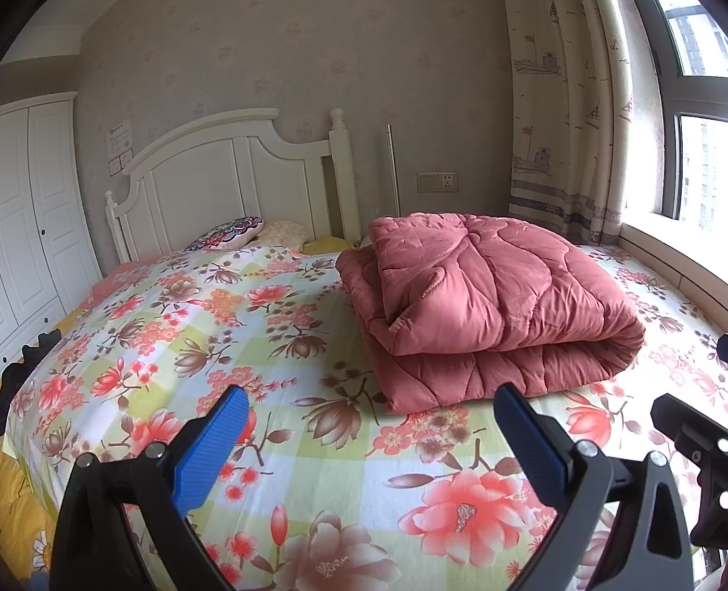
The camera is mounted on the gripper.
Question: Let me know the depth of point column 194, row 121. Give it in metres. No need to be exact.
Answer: roughly 1.09 m

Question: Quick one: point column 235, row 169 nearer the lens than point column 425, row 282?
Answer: no

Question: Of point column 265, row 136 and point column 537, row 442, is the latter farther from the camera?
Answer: no

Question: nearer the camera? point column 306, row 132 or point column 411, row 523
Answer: point column 411, row 523

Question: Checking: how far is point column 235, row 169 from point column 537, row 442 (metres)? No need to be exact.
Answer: roughly 1.47 m

